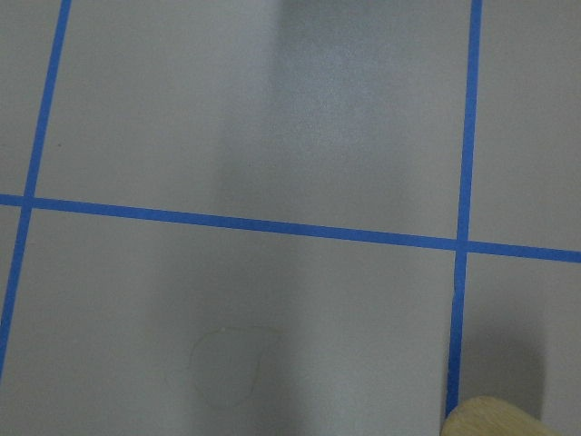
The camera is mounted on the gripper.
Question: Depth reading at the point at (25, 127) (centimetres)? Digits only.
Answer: 39.9

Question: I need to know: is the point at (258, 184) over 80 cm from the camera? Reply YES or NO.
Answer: NO

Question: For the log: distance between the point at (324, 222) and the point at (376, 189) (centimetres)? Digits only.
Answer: 5.6

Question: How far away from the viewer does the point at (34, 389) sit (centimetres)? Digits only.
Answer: 37.1

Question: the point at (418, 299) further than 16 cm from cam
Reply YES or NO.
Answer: YES

